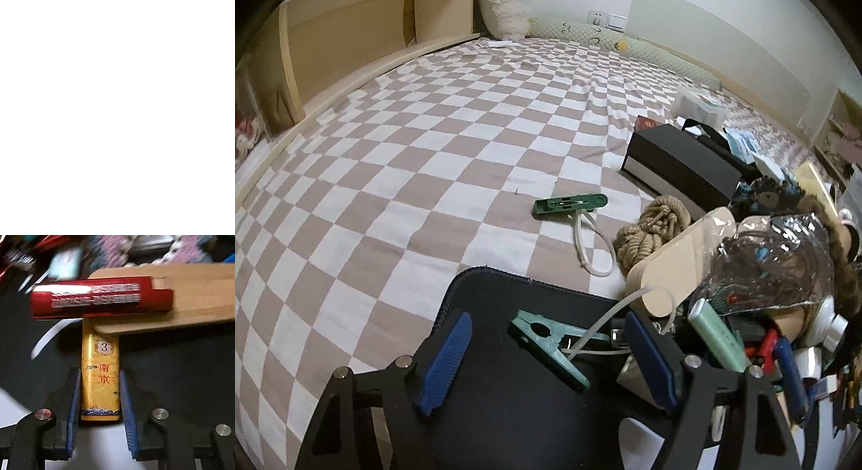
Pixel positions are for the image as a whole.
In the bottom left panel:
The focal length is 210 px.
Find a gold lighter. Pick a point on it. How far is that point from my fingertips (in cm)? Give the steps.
Where the fingertips would meet: pixel (102, 379), depth ≈ 12.9 cm
Gold lighter: pixel (100, 380), depth ≈ 11.3 cm
Ahead = object depth − fingertip depth = 11.3 − 12.9 = -1.6 cm
Right of the fingertips ≈ -0.1 cm
Down from the fingertips ≈ -0.4 cm
Total distance = √(ahead² + right² + down²) = √((-1.6)² + (-0.1)² + (-0.4)²) = 1.7 cm
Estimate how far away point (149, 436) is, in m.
0.069
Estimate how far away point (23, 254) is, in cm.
16.6
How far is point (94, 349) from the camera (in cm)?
11.9
